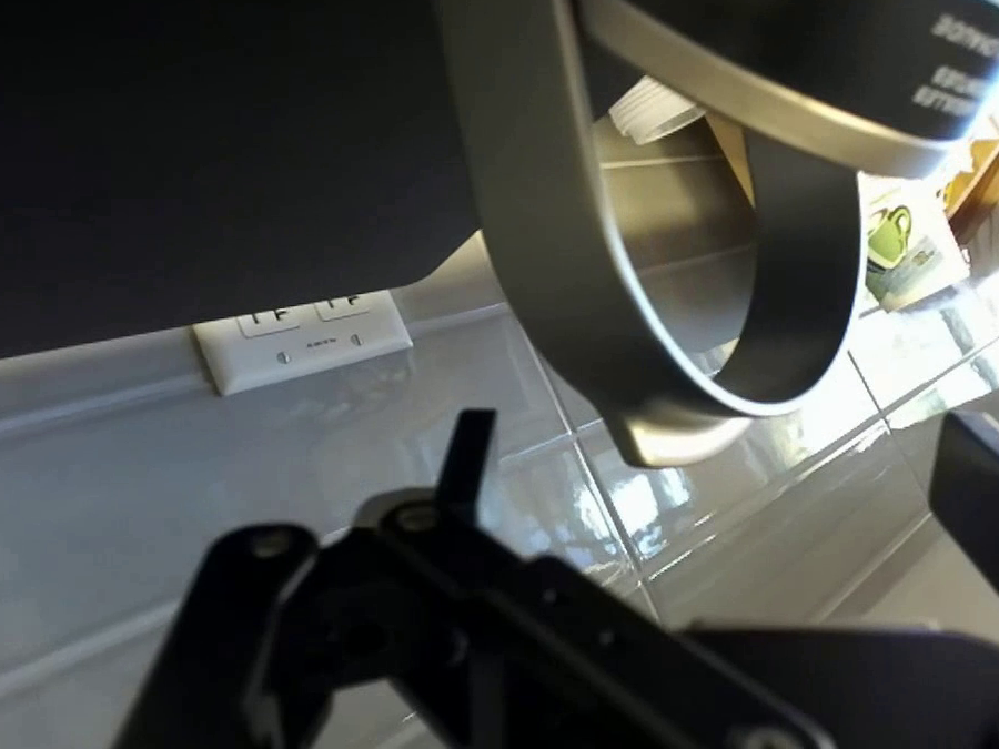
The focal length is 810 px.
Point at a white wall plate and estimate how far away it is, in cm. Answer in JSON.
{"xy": [275, 345], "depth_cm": 43.2}
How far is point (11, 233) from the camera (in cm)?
19.5
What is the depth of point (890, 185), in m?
0.532
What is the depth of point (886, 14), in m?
0.129
